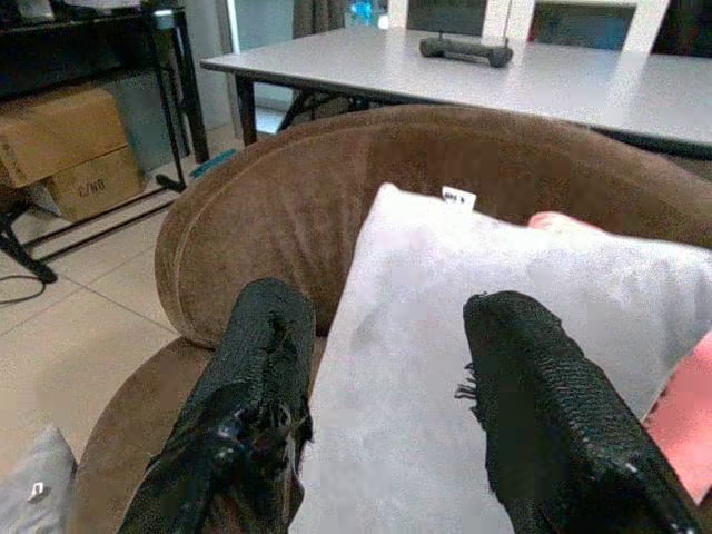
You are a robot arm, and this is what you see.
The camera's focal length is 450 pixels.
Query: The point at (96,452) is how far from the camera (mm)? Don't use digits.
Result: Five hundred sixty-five millimetres.
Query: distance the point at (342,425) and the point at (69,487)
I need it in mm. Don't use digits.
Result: Four hundred fifty-one millimetres.
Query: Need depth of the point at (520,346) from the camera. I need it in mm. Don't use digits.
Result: Seventy-five millimetres.
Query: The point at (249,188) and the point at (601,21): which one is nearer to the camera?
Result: The point at (249,188).
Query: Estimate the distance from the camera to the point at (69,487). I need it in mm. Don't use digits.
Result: Five hundred eighty-six millimetres.
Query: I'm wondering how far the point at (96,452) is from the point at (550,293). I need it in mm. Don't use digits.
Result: Five hundred sixty-six millimetres.
